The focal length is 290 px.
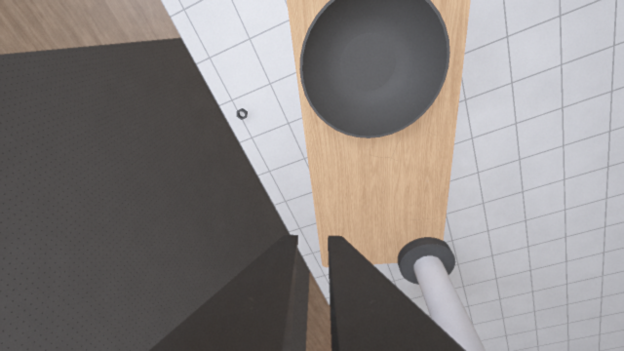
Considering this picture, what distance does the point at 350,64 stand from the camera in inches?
13.91

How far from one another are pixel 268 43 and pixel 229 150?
0.788m

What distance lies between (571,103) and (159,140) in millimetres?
802

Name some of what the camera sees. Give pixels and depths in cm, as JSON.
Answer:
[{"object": "bowl", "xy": [373, 64], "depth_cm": 35.2}, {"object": "nut", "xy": [242, 117], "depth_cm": 38.9}]

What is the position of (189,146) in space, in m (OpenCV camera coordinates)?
(-0.358, -0.084, 0.852)

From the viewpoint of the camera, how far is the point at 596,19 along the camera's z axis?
0.329 meters

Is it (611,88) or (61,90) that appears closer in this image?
(611,88)

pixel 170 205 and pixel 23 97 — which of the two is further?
pixel 170 205

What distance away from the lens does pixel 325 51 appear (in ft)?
1.110

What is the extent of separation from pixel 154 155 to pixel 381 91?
1.890 feet

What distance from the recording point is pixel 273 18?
0.338 m

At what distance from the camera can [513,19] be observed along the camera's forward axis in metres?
0.331

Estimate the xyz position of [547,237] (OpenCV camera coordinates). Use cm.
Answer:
(37.9, 10.0, 47.0)

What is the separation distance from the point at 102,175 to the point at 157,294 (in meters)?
0.253

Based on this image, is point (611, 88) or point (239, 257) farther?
point (239, 257)

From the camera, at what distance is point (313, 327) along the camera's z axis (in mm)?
1982

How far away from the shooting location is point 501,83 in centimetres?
36.4

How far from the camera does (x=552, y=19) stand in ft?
1.083
